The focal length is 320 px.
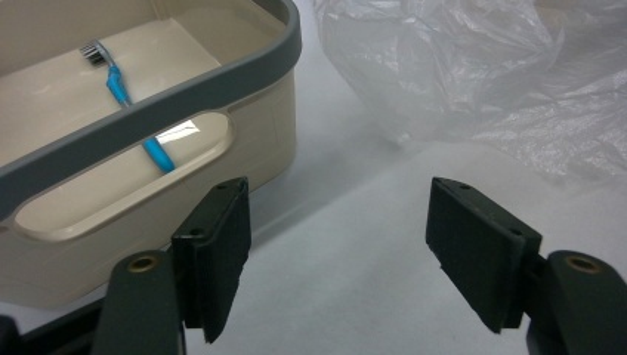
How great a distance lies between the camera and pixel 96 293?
0.536 feet

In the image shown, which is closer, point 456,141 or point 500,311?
point 500,311

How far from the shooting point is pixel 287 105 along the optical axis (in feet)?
0.54

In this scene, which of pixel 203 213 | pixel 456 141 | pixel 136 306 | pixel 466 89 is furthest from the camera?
pixel 466 89

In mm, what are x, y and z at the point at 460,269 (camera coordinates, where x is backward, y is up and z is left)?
(-86, -25, -39)

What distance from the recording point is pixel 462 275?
85mm

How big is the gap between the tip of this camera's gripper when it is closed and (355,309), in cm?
7.0

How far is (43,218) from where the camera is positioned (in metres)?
0.19

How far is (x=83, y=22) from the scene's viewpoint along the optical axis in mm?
291

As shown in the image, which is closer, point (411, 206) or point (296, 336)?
point (296, 336)

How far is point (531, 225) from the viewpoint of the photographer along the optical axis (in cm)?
17.5

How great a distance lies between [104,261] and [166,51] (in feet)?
0.68

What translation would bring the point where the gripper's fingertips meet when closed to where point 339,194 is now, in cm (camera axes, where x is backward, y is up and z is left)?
(-7.9, -0.2, -0.6)

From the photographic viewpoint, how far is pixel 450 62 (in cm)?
25.7

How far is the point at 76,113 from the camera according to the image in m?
0.24

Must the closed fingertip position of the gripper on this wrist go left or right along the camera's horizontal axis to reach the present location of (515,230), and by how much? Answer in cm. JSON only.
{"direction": "right", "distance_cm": 3.5}

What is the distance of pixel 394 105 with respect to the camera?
0.23 meters

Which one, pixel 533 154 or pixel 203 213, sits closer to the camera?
pixel 203 213

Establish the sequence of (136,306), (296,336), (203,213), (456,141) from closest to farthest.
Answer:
(136,306)
(203,213)
(296,336)
(456,141)

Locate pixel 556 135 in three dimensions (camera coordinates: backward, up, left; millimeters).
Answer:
(-210, 28, -161)

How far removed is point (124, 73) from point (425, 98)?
0.25 meters

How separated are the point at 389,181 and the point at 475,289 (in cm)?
12.0

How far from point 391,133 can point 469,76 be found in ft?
0.29

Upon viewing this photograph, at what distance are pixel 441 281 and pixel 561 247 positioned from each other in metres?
0.07

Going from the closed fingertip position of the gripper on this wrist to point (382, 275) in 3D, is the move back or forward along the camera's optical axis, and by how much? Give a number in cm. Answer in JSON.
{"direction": "forward", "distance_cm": 4.9}

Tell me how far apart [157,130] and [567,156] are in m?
0.23

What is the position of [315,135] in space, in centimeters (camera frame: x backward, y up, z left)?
(-22.1, 2.9, -0.2)
